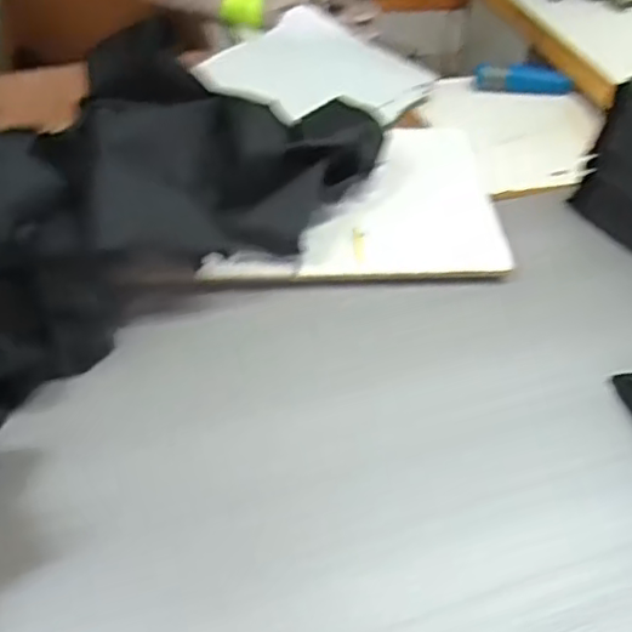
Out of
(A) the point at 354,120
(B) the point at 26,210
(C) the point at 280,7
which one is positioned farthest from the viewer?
(C) the point at 280,7

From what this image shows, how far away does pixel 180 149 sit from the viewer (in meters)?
0.763

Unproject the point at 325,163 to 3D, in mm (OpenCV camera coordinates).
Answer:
(14, -168, 827)

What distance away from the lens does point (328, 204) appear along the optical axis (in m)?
0.868

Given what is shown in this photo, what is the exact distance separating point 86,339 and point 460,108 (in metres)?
0.687

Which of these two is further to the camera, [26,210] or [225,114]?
[225,114]

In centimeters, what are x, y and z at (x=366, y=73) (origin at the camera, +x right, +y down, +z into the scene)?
(8.4, -37.1, 115.3)

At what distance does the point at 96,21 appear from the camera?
177.1 centimetres

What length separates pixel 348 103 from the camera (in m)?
0.927

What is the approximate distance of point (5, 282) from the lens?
66.7 centimetres

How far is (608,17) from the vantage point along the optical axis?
1305 mm

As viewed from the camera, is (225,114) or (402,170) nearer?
(225,114)

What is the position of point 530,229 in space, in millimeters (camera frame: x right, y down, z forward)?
(265, -103, 868)

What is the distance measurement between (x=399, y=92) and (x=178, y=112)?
471 mm

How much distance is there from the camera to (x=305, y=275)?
2.643 feet

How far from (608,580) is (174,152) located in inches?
29.25

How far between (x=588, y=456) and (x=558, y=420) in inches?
2.44

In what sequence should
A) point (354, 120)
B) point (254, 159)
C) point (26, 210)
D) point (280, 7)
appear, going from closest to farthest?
point (26, 210) < point (254, 159) < point (354, 120) < point (280, 7)

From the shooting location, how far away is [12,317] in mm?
675

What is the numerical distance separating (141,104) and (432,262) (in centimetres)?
35.1

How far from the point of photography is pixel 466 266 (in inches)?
32.61

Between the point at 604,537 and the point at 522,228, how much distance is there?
0.418 metres

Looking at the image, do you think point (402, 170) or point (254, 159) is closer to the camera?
point (254, 159)
